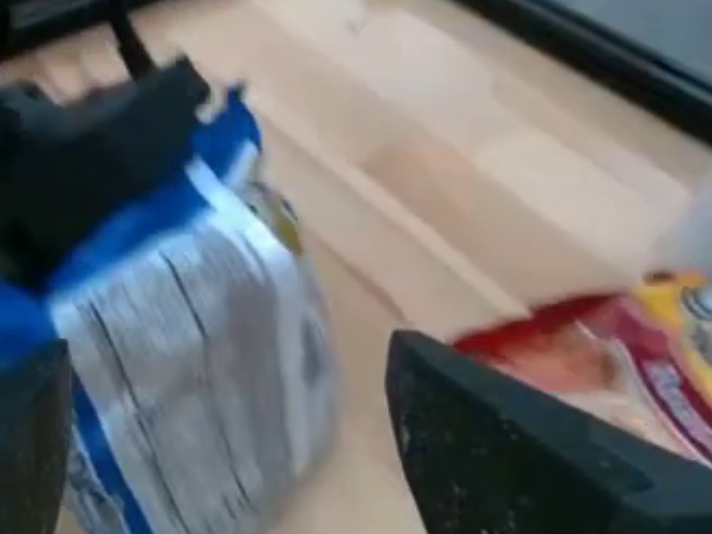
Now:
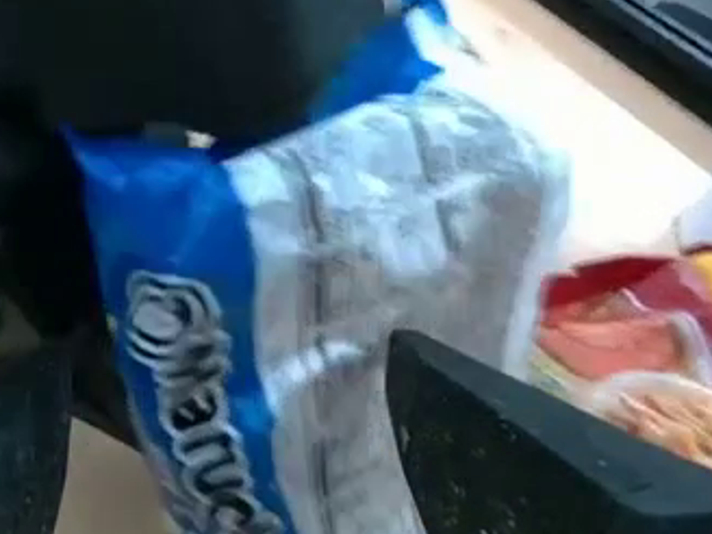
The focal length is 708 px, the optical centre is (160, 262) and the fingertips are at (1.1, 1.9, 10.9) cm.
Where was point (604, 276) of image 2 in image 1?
[557, 312]
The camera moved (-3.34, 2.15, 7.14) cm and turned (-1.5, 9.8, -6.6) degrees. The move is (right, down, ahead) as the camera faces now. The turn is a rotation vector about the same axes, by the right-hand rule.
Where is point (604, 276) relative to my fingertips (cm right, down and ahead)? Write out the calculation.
In image 1: (557, 312)
Lens distortion: small
With the camera's turn undone = (557, 312) rotated by (1.5, -9.8, 6.6) degrees = (404, 326)
Shift in x = 404 - 604 = -200 px
Pixels from centre = 404 - 160 = 244 px
Depth = (focal length * move right - pixels from centre * move ahead) / shift = (708 * (-3.34) - 244 * 7.14) / (-200) = (-2364.72 - 1742.16) / (-200) = -4106.88 / (-200) = 20.5 cm
Right of the camera = (x - centre x) * depth / focal length = (604 - 160) * 20.5 / 708 = 12.9 cm
Down from the camera = (y - centre y) * depth / focal length = (276 - 262) * 20.5 / 708 = 0.4 cm
From the fingertips = (right, down, depth) - fingertips = (12.9, 0.4, 20.5) - (1.1, 1.9, 10.9) = (11.8, -1.5, 9.6) cm
Between the fingers? no
